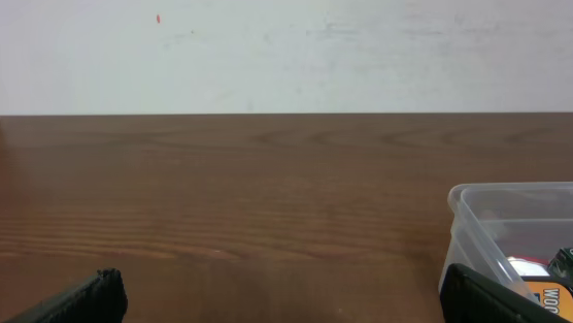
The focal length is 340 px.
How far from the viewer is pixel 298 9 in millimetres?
545

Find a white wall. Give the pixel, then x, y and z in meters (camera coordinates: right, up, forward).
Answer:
(273,40), at (-0.023, 0.205, 0.570)

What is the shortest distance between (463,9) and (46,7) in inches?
27.15

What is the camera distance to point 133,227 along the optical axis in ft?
1.196

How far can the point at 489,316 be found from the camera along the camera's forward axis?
75 mm

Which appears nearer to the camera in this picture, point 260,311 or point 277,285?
point 260,311

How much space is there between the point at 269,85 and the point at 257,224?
1.051ft

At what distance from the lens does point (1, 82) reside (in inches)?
24.62

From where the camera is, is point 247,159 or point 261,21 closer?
point 247,159

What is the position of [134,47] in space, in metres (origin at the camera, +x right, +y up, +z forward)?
(-0.270, 0.201, 0.584)

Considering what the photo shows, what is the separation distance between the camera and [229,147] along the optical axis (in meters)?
0.526

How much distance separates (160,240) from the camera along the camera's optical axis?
1.137 ft

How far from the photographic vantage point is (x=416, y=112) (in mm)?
629

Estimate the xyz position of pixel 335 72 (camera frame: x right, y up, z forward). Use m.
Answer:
(0.085, 0.156, 0.595)

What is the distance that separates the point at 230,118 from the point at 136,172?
21.4 cm

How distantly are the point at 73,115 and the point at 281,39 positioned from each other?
1.451ft

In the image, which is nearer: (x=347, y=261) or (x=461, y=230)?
(x=461, y=230)

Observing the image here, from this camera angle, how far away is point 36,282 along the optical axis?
0.301m
